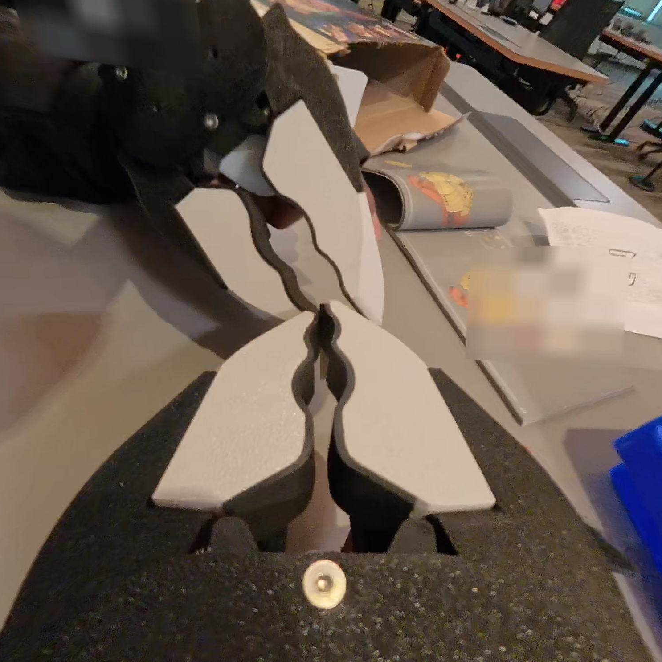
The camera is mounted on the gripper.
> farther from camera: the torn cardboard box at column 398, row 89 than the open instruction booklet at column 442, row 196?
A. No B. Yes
B
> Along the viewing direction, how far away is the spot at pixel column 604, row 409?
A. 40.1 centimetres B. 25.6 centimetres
B
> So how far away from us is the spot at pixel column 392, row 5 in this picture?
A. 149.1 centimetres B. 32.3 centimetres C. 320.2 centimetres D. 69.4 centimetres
C
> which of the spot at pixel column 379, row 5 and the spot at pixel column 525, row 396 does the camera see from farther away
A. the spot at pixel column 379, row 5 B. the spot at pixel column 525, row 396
A
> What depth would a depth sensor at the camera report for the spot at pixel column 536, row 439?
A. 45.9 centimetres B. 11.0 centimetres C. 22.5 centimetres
C
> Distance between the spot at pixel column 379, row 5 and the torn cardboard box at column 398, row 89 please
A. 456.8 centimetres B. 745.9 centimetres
A
